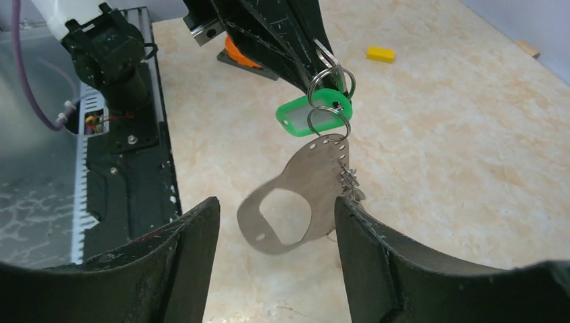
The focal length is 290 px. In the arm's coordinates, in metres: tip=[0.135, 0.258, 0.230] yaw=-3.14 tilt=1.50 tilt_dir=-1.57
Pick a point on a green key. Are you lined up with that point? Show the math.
Green key: pixel (292, 112)
Spot straight below the gripper: (275, 296)
Offset right in the picture ≈ 0.007 m
Offset up in the picture ≈ 0.045 m
Picture right, in the arm's axes = (cos(yaw), sin(yaw)) = (cos(-3.14), sin(-3.14)) = (-1.000, -0.002)
Picture up, in the arm's axes = (-sin(yaw), cos(yaw)) = (0.002, -1.000)
Move = offset right · picture right + offset up · picture up = 0.007 · (-1.000, -0.002) + 0.045 · (0.002, -1.000) = (-0.007, -0.045) m
Goal = tip + move = (0.135, 0.258) + (-0.007, -0.045) = (0.128, 0.213) m
Distance to move = √((-0.007)² + (-0.045)²) = 0.046 m
Lined up (within 0.02 m)? 0.046 ≥ 0.02, so no
